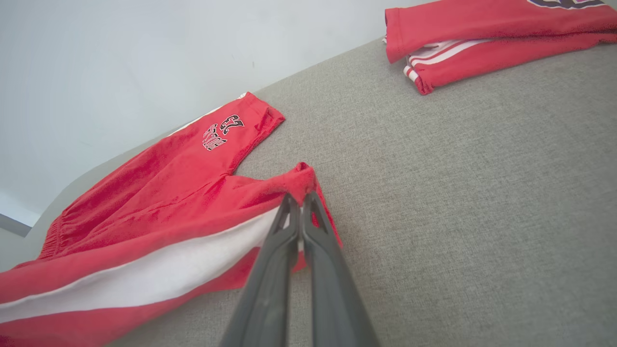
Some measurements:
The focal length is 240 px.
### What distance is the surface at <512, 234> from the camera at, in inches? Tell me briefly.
The camera is separated from the surface at <512, 234> by 5 inches.

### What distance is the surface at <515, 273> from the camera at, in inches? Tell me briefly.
The camera is separated from the surface at <515, 273> by 5 inches.

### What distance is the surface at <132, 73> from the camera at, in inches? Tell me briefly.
The camera is separated from the surface at <132, 73> by 22 inches.

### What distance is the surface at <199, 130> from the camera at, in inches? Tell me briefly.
The camera is separated from the surface at <199, 130> by 13 inches.

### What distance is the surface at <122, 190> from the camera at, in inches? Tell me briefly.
The camera is separated from the surface at <122, 190> by 12 inches.

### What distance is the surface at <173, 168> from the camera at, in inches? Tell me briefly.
The camera is separated from the surface at <173, 168> by 12 inches.

